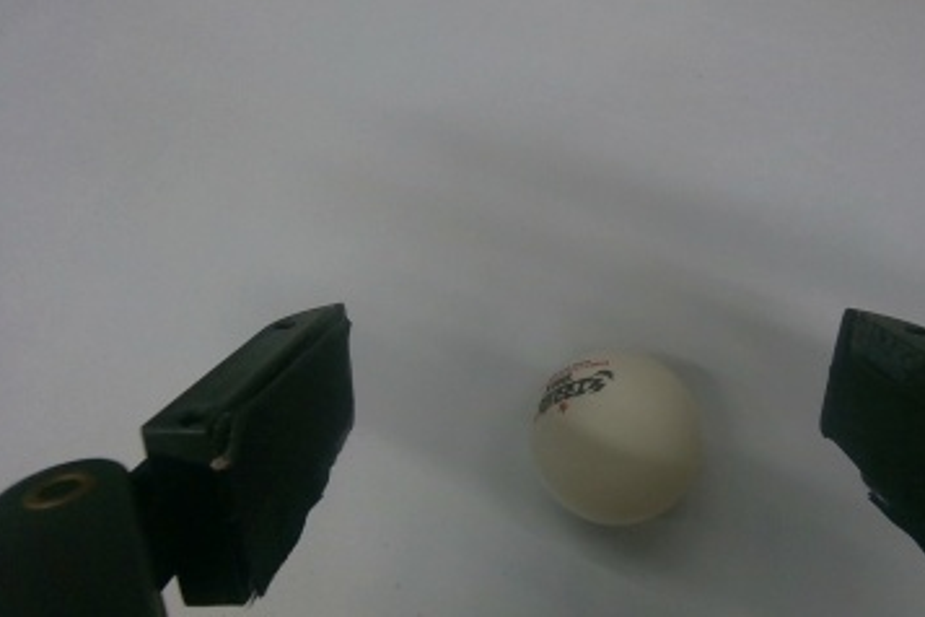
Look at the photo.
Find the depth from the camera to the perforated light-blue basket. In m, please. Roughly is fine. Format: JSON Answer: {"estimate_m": null}
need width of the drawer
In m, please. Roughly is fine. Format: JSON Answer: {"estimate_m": null}
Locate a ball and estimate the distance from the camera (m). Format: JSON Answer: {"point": [615, 436], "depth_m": 0.12}
